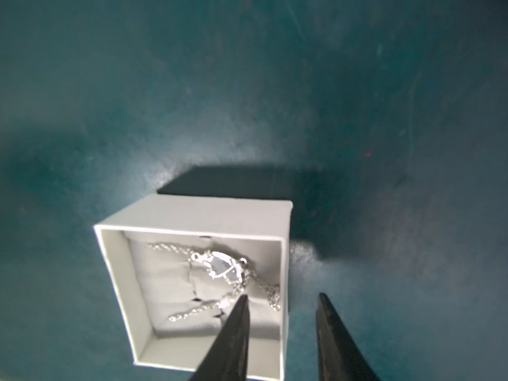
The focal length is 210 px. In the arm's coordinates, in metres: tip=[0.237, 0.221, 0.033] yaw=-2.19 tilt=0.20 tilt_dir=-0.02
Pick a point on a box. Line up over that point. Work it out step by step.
Box: at (244, 225)
Where the gripper would land: (279, 308)
Error right in the picture ~ -0.015 m
Error up in the picture ~ 0.037 m
Picture right, in the arm's axes = (cos(yaw), sin(yaw)) = (cos(-2.19), sin(-2.19)) = (-0.580, -0.814)
Picture up, in the arm's axes = (-sin(yaw), cos(yaw)) = (0.814, -0.580)
Move = error right * picture right + error up * picture up = -0.015 * (-0.580, -0.814) + 0.037 * (0.814, -0.580) = (0.039, -0.009) m
Goal = tip + move = (0.237, 0.221) + (0.039, -0.009) = (0.276, 0.212) m
Length of the move = sqrt(0.039**2 + (-0.009)**2) = 0.040 m
Lined up to begin with (within 0.02 m)? 0.040 >= 0.02, so no
